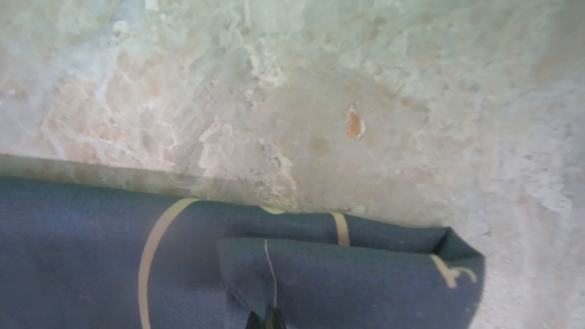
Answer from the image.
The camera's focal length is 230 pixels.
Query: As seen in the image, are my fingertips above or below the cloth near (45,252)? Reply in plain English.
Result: In the image, the fingertips are below the cloth near (45,252).
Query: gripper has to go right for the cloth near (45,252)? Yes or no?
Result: No
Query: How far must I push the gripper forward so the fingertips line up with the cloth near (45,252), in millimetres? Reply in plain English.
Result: Measured along the approach axis, the fingertips are short of the cloth near (45,252) by 19 mm.
